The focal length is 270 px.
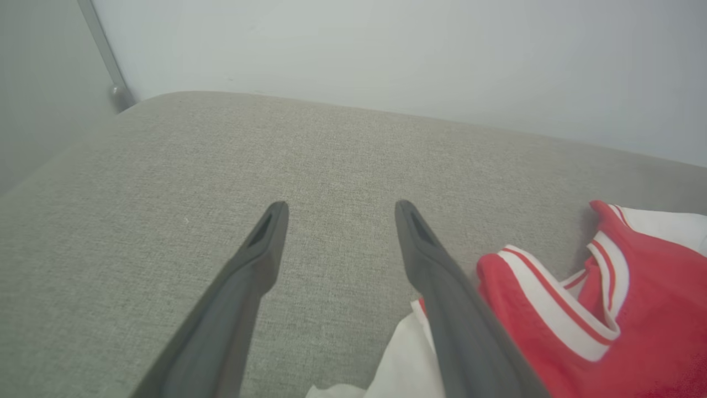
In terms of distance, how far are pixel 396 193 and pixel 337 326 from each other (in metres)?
0.13

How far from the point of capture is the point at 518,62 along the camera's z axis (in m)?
0.50

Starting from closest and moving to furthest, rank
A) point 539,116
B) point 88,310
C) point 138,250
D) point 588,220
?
point 88,310 < point 138,250 < point 588,220 < point 539,116

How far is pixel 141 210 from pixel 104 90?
59.3cm

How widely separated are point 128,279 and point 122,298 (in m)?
0.01

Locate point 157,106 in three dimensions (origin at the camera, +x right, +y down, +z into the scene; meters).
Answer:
(-0.263, -0.113, 0.362)

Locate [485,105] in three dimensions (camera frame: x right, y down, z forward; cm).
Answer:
(28.1, -17.6, 55.9)

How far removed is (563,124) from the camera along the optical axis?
564 mm

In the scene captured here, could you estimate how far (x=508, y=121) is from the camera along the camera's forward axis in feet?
1.89

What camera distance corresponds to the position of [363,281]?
0.603 feet

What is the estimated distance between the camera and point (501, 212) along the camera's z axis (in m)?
0.24

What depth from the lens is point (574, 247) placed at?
22.1 centimetres

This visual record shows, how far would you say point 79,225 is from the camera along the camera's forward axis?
0.659 feet

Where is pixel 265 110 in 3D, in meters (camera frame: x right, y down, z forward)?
(-0.115, -0.107, 0.367)

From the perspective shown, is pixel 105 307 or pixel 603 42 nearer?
pixel 105 307

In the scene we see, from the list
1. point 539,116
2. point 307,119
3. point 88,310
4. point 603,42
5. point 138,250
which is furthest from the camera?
point 539,116

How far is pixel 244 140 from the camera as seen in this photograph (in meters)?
0.30

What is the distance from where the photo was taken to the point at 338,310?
0.17 meters

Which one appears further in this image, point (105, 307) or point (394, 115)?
point (394, 115)

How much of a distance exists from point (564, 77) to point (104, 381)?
2.400 ft

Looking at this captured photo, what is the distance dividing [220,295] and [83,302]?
6.70 inches

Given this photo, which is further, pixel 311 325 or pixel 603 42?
pixel 603 42

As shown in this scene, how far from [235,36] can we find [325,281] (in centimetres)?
55.4
